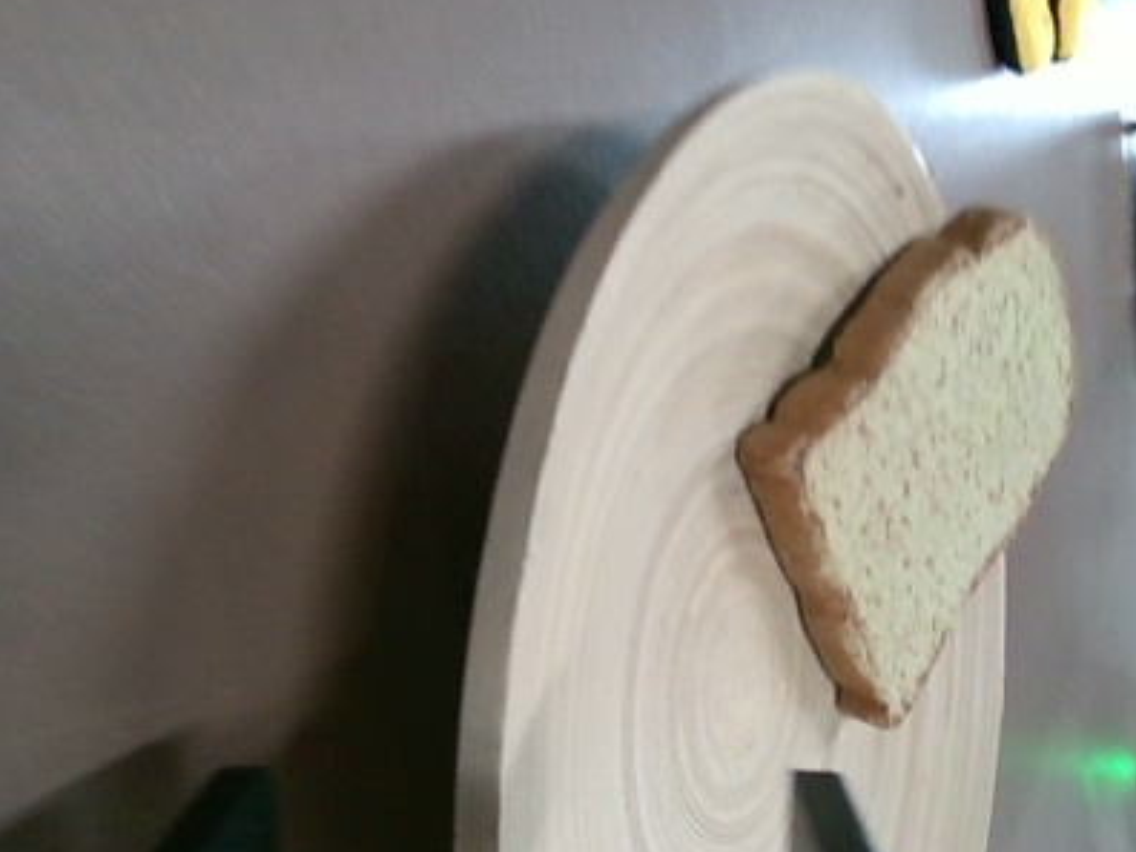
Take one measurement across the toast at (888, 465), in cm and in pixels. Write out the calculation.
Actual size ~ 14.2 cm
Edges: (800, 616), (1030, 222)
Size in the image = sqrt((1030 - 800)**2 + (616 - 222)**2) = 456 px
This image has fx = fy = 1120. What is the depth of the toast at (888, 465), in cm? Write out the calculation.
Distance = focal length * actual size / size in the image = 1120 * 14.2 / 456 = 34.9 cm
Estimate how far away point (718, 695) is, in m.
0.288
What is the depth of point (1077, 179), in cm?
81.4
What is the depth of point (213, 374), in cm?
17.2
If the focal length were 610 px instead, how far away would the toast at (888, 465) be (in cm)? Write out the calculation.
Distance = focal length * actual size / size in the image = 610 * 14.2 / 456 = 19.0 cm
